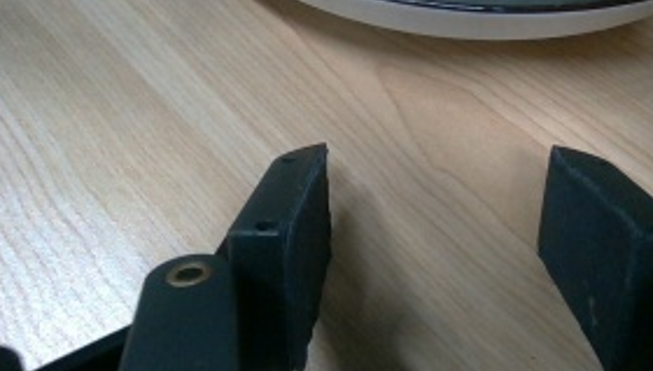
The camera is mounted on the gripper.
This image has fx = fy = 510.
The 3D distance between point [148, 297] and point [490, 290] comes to 67 millimetres.
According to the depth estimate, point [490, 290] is 102 millimetres from the camera.
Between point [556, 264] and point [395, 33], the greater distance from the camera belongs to point [395, 33].
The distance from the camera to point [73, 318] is 109 millimetres.
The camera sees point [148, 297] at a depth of 64 millimetres.
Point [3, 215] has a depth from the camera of 122 millimetres.
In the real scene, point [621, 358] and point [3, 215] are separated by 127 millimetres, point to point.
